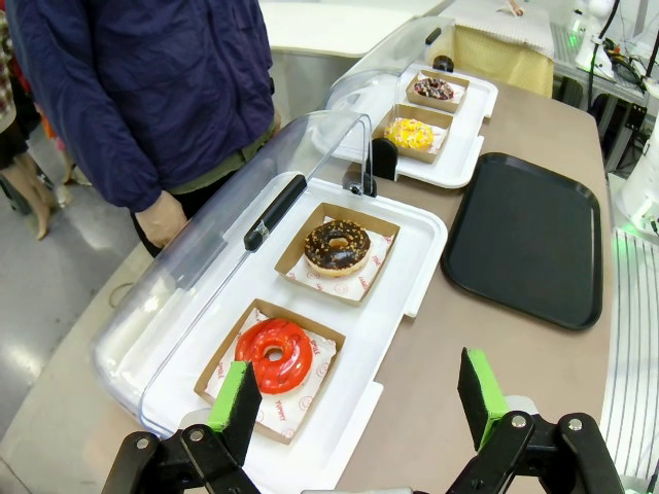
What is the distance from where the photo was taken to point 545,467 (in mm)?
91

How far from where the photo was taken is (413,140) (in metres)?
0.664

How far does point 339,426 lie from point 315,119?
37.3 centimetres

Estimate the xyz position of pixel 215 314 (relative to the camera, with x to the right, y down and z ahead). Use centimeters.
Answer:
(-15.5, 8.5, 49.0)

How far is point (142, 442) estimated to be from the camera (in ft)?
0.307

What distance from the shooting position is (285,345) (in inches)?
16.43

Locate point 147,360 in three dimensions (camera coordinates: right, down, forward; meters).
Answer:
(-0.144, 0.086, 0.264)

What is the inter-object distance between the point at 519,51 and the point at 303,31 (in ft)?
3.562

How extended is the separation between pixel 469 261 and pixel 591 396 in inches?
10.56

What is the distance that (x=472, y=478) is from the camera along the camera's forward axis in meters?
0.076

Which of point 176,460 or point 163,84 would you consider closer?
point 176,460

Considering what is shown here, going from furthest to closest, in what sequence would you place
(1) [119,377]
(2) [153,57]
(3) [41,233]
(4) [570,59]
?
1. (3) [41,233]
2. (4) [570,59]
3. (2) [153,57]
4. (1) [119,377]

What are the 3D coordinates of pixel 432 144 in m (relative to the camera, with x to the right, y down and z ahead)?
(0.200, -0.209, 0.684)

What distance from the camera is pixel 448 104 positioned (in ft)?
2.505

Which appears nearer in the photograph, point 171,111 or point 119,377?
point 119,377

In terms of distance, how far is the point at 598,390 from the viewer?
1.258 feet

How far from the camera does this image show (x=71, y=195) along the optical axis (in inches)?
82.51

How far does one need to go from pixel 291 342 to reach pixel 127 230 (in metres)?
1.794

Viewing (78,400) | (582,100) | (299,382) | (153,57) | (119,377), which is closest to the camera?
(119,377)

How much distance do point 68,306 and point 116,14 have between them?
65.76 inches

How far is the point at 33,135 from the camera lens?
2.728 metres

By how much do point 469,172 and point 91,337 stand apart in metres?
1.622

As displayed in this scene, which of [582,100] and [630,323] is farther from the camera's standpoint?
[582,100]
